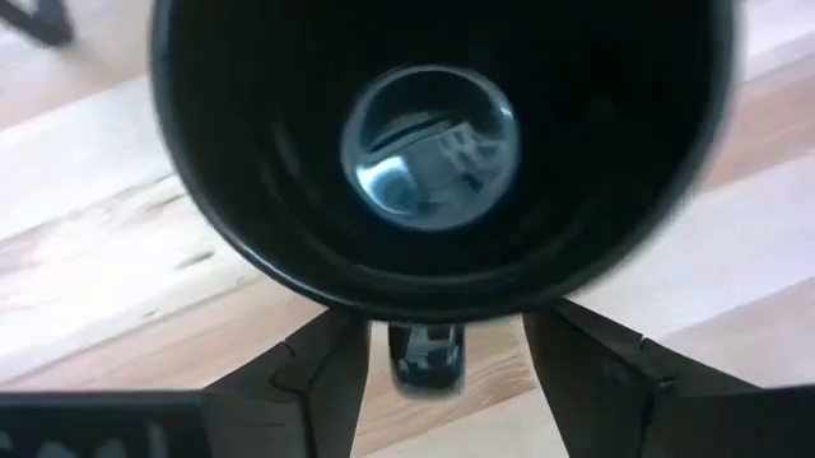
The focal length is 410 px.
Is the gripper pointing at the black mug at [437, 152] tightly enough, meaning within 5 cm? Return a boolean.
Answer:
True
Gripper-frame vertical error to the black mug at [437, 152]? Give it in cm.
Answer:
Up: 3.0 cm.
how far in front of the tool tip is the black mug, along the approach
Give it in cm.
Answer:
~5.5 cm.
